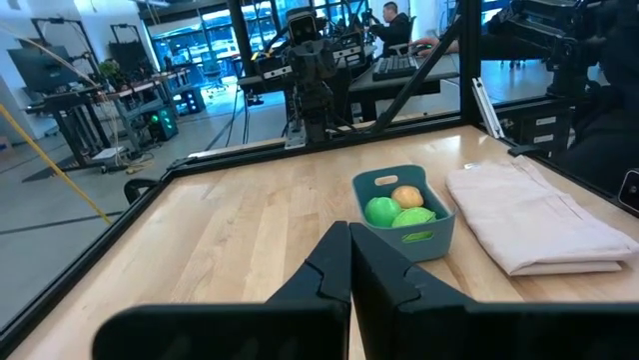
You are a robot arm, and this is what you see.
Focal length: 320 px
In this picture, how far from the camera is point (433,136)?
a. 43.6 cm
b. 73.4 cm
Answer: b
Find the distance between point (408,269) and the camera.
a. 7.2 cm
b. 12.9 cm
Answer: a
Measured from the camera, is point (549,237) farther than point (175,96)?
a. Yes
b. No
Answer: b
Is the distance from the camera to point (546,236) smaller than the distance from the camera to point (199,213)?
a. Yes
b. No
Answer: a
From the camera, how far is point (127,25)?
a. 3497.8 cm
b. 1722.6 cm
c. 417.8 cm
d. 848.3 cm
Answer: c
